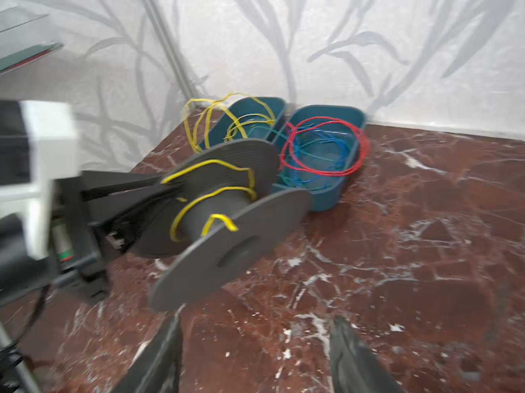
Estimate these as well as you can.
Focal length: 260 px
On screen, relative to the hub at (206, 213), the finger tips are lower.
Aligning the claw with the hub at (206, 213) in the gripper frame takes 4.4 centimetres to the left and 6.0 centimetres down.
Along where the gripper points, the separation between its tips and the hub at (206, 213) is 15.9 centimetres.
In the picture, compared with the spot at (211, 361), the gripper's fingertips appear higher.
